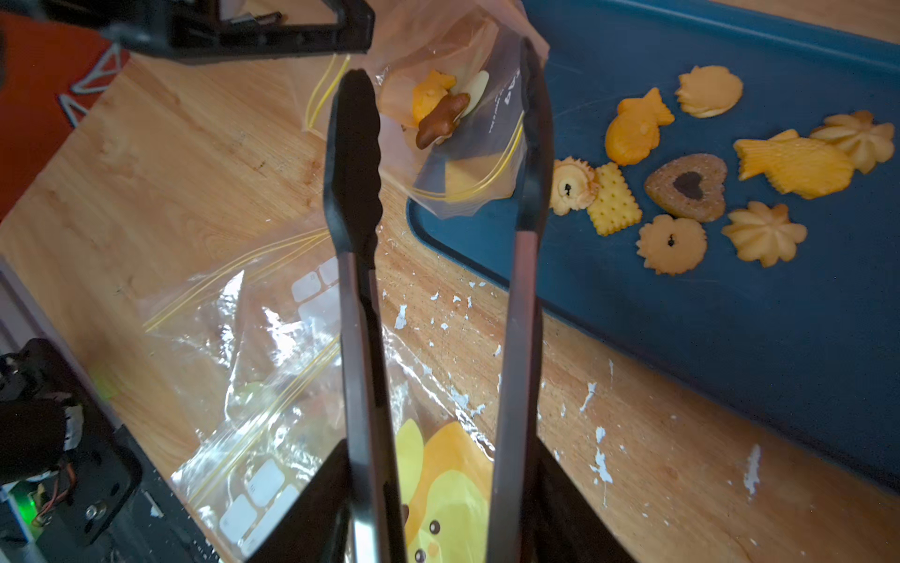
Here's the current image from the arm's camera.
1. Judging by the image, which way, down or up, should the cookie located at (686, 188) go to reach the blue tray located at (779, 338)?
down
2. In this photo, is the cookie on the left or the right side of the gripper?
right
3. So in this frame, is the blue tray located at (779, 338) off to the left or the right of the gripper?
right
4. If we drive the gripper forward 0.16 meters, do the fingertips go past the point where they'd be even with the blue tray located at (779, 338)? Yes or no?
yes
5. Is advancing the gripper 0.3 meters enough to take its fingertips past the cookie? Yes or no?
yes
